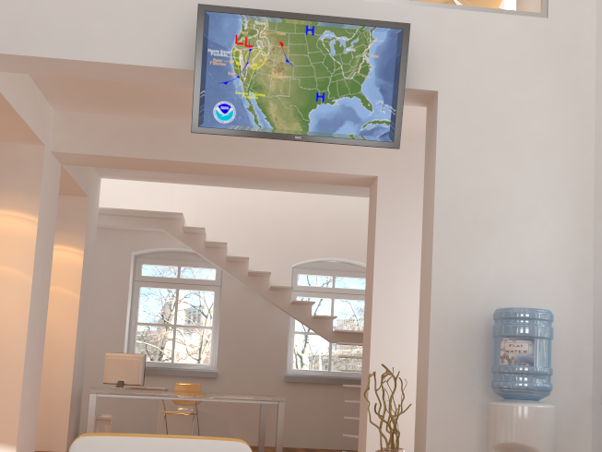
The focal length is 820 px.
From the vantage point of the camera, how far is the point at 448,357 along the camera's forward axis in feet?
17.5

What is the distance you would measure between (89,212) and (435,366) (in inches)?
232

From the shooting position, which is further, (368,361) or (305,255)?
(305,255)

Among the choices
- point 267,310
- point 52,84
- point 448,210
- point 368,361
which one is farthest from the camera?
point 267,310

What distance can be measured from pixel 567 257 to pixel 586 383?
0.85 m

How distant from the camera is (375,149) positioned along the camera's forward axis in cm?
812

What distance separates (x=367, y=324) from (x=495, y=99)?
3.08m

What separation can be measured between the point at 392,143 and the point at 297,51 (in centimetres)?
87

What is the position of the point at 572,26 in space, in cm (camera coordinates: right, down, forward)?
(192, -141, 583)

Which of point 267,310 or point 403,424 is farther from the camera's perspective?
point 267,310

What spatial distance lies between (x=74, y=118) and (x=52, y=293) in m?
2.59

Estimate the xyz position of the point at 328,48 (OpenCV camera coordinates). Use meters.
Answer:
(0.18, -1.16, 5.43)

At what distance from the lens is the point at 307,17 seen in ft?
17.7

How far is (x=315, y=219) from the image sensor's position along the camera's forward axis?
39.3ft

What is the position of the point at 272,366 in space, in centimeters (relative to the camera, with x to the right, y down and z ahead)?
(-41, 200, 1155)

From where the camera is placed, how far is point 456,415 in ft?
17.3

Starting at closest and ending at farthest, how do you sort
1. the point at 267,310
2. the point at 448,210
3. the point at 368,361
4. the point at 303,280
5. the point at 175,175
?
the point at 448,210
the point at 368,361
the point at 175,175
the point at 267,310
the point at 303,280

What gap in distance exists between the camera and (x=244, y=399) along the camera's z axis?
10471 millimetres

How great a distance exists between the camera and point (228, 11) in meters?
5.37

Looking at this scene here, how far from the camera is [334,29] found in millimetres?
5426

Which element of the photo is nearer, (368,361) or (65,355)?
(368,361)

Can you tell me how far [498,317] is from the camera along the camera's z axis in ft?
16.8

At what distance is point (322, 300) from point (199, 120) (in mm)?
8753
